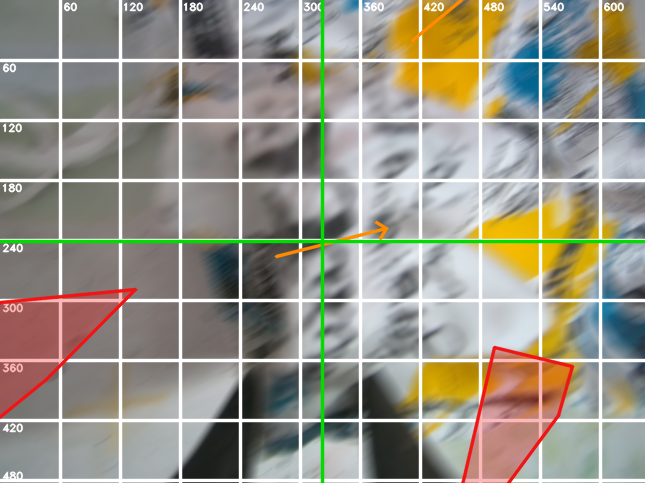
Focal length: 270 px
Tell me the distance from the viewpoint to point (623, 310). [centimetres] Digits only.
14.4
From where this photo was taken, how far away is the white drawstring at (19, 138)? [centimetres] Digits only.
10.2
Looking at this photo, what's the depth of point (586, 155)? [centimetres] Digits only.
21.3
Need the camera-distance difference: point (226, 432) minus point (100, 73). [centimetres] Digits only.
-4.7
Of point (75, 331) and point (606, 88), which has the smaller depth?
point (75, 331)
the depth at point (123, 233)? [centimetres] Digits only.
11.4
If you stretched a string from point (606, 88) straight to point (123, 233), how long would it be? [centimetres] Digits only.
35.2
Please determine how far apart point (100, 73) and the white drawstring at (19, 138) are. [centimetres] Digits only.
4.0
